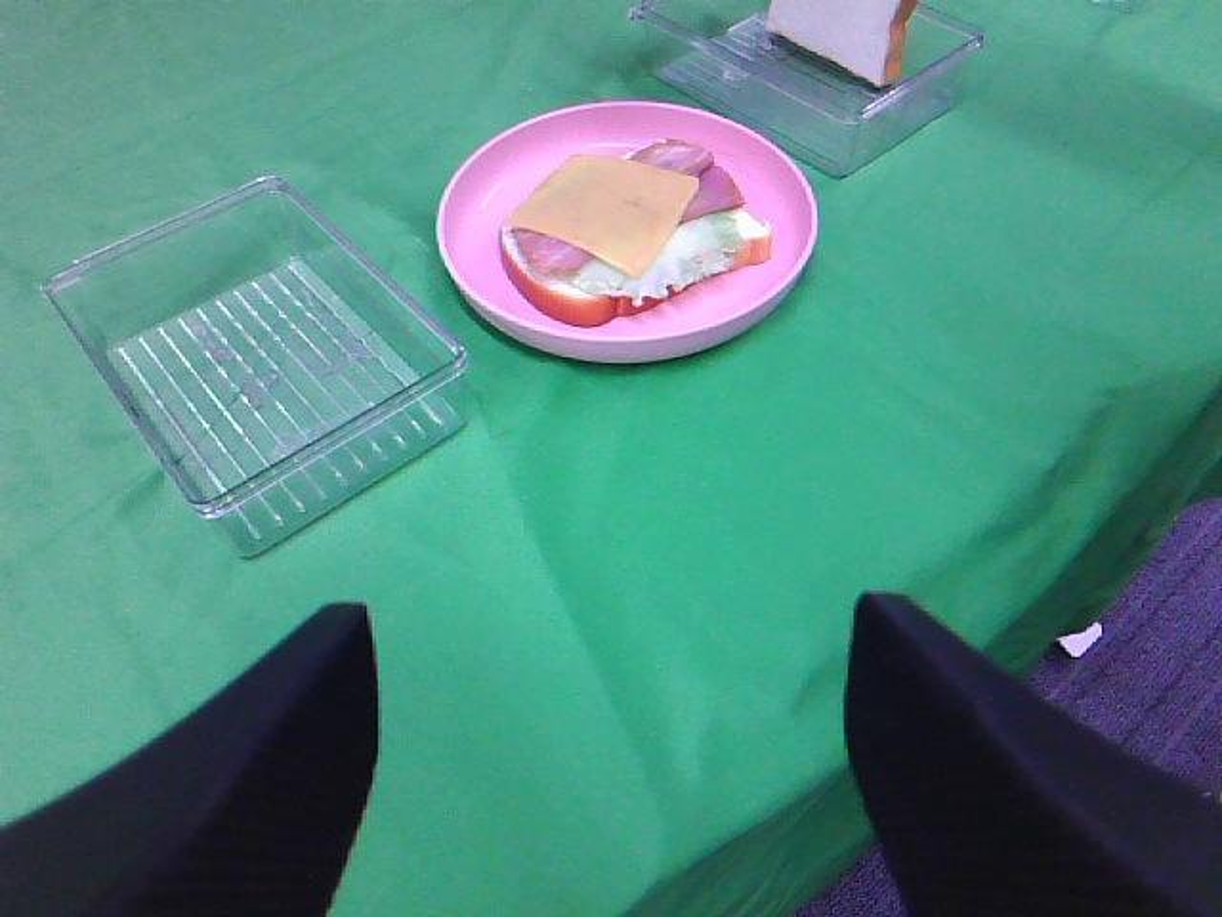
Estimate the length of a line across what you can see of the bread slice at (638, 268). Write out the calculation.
True size ≈ 14.1 cm
Edge pixels: (511, 279), (766, 258)
Size in the image = √((766 − 511)² + (279 − 258)²) = 256 px
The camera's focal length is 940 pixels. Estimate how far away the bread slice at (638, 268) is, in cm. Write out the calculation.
Depth = focal length × true size / size in the image = 940 × 14.1 / 256 = 51.8 cm
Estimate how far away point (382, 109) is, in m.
0.652
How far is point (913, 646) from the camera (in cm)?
10.1
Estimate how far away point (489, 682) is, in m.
0.379
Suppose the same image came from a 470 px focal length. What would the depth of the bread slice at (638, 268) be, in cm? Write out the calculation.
Depth = focal length × true size / size in the image = 470 × 14.1 / 256 = 25.9 cm
